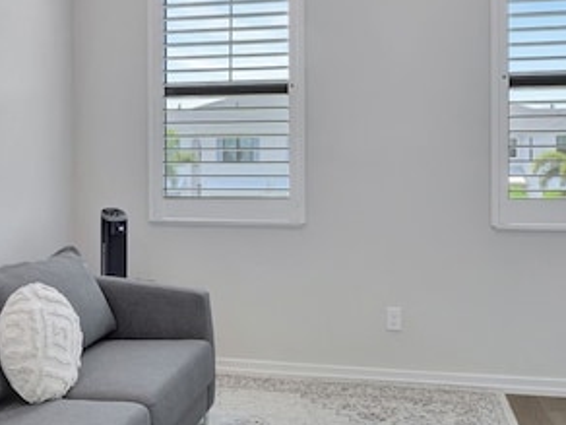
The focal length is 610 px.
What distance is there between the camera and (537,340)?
3364 millimetres

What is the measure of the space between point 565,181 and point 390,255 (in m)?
0.99

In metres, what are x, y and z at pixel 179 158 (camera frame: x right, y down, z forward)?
(-0.62, -0.33, 3.63)

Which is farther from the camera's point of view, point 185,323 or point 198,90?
point 198,90

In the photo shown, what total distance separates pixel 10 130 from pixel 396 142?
2.04m

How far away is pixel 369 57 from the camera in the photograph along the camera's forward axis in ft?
11.1

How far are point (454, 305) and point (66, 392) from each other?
2.09 meters

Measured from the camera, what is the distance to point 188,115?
11.8ft

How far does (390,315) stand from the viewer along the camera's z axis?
3.47 metres

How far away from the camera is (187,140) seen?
361 cm

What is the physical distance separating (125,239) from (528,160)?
2.21 metres

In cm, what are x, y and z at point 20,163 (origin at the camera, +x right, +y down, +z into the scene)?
(-139, -26, 320)

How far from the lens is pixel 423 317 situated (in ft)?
11.3

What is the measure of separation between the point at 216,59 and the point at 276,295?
142cm

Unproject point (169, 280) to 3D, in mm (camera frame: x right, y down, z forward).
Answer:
(-682, 399, 3696)

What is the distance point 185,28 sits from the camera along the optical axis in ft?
11.7

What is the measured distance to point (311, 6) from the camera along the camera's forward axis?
3.41m

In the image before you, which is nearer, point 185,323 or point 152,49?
point 185,323

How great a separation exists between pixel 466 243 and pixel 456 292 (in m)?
0.27

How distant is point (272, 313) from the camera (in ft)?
11.8
